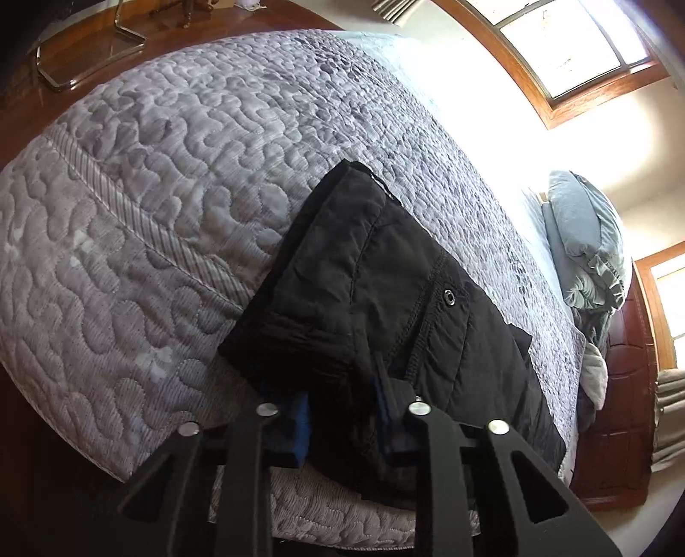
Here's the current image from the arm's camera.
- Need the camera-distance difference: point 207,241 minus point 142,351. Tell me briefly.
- Looks like 3.6 centimetres.
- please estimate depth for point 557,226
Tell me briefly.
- That's 96.2 centimetres.
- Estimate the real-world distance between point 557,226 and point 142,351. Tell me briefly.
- Around 150.8 centimetres, point to point.
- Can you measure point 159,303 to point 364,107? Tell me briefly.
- About 34.9 centimetres apart.
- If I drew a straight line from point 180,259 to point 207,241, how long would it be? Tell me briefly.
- Close to 2.1 centimetres.
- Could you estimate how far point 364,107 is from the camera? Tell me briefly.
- Roughly 30.5 centimetres from the viewpoint.
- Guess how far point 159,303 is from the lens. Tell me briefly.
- About 12.2 centimetres.
